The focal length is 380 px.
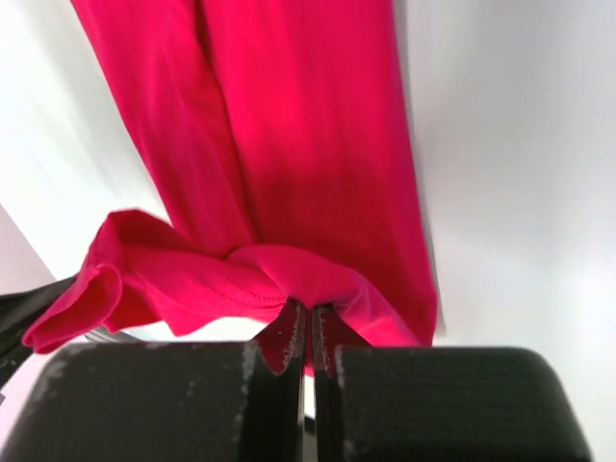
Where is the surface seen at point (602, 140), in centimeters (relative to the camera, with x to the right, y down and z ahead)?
(9.4, -3.0, 12.0)

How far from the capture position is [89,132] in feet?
1.025

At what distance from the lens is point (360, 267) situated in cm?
19.4

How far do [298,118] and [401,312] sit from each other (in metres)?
0.112

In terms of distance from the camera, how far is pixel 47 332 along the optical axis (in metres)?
0.194

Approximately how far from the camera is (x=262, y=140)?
0.629 ft

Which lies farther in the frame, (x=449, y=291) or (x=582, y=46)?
(x=449, y=291)

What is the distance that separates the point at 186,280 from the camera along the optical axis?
19.0cm

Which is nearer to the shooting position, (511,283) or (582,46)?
(582,46)

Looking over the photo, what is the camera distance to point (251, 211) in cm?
21.1

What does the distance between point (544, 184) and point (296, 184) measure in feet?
0.356

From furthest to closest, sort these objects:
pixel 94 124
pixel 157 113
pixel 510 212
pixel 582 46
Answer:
pixel 94 124 > pixel 157 113 > pixel 510 212 > pixel 582 46

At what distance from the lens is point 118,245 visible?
0.200 m

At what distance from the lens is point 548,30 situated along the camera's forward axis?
0.366ft

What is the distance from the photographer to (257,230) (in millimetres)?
214

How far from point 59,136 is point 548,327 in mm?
417

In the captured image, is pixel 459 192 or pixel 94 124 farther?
pixel 94 124

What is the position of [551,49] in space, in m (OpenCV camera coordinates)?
(0.073, -0.056, 0.114)

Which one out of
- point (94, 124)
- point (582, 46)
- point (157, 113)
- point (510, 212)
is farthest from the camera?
point (94, 124)

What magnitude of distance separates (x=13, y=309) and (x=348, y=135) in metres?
0.196

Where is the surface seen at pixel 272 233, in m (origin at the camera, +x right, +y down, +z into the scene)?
(-0.022, 0.000, 0.208)

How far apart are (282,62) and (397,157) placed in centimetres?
6.6
